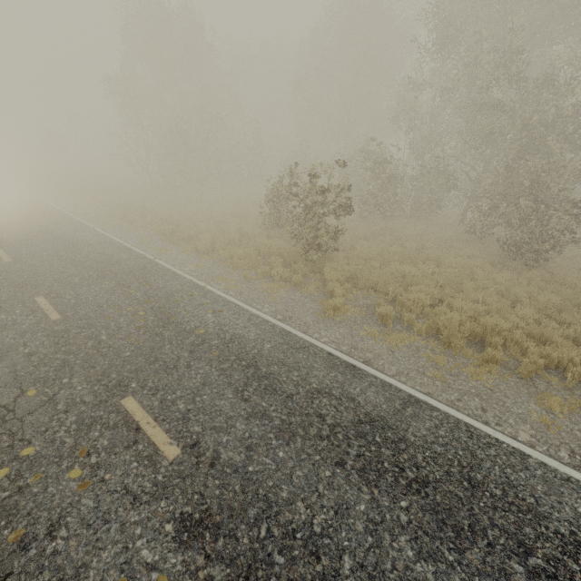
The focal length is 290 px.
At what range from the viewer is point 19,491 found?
11.5 feet

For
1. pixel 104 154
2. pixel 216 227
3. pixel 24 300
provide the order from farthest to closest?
pixel 104 154 → pixel 216 227 → pixel 24 300

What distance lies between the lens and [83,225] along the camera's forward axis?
1405 cm

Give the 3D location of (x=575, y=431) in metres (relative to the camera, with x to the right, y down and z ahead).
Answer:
(4.96, 2.46, 5.06)

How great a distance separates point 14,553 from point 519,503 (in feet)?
19.2

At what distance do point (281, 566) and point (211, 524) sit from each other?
34.4 inches

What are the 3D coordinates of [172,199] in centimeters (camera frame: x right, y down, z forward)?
(-880, -683, 2173)

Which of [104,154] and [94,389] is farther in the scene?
[104,154]

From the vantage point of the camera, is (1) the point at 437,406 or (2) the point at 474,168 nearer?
(1) the point at 437,406

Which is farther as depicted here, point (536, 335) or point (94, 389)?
point (536, 335)

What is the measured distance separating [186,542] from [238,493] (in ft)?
2.28

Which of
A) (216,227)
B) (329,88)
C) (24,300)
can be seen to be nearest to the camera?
(24,300)

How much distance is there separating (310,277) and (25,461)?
27.1 ft

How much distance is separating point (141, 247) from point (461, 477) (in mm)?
12650

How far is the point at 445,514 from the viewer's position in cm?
354

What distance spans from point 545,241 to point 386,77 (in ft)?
72.2

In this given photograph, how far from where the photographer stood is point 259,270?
10.0 meters

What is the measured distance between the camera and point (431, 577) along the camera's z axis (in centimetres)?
299

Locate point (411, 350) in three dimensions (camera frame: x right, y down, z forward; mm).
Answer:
(2868, 1429, 6875)

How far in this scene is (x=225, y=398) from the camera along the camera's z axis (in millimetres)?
4941

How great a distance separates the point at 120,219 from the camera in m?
16.1
